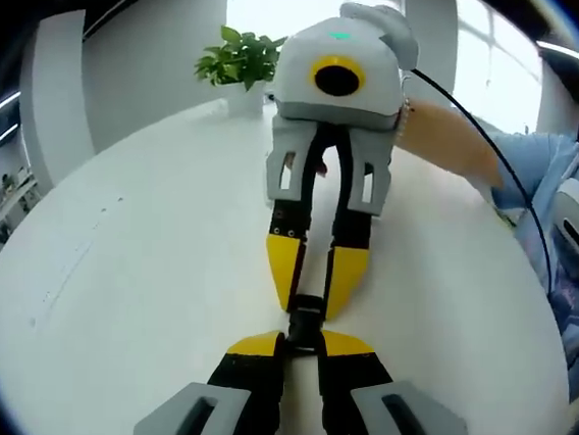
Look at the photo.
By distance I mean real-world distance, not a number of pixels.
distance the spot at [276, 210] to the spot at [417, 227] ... 163 millimeters.
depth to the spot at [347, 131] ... 130 millimeters.
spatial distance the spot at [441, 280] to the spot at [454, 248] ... 55 millimeters.
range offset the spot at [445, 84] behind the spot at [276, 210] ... 1355 millimeters.
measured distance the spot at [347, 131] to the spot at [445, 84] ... 2497 millimeters.
